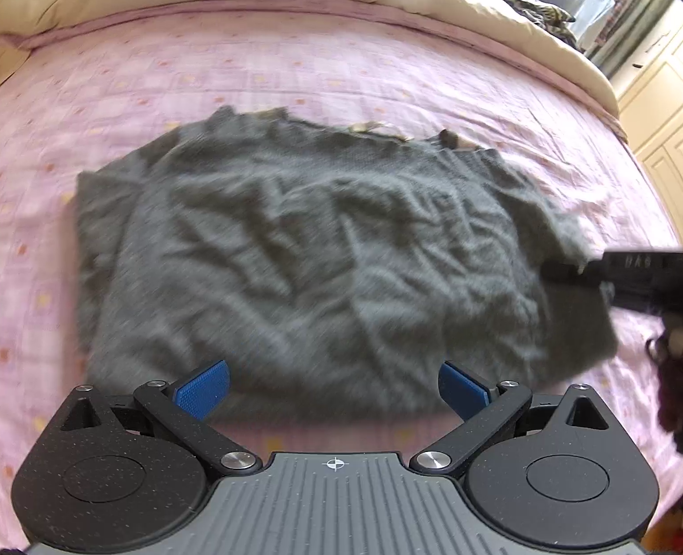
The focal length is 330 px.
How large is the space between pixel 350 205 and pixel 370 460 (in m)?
0.189

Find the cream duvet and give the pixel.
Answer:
(457,10)

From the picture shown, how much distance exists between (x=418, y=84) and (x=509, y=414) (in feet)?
1.338

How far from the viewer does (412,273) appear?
0.716 feet

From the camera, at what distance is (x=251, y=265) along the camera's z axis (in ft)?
0.631

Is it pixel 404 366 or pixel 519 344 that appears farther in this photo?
pixel 519 344

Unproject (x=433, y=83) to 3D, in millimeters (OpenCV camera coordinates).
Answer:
(123, -258, 375)

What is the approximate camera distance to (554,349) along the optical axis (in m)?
0.229

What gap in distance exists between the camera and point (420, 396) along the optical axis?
0.191 metres

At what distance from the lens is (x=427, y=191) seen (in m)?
0.261

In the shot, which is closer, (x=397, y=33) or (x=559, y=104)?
(x=397, y=33)

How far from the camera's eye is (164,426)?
0.067 m

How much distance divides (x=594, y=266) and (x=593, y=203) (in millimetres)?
252

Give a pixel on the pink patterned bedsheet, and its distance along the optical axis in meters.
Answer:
[139,80], 0.267 meters

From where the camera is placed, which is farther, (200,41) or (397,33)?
(397,33)

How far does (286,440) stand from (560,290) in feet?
0.807

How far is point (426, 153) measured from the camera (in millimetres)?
293

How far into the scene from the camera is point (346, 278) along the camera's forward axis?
20.3 centimetres

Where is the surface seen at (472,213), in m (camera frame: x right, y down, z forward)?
(0.113, -0.055, 0.267)

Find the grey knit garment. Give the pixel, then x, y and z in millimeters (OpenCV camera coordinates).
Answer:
[294,256], at (-29, -13, 200)
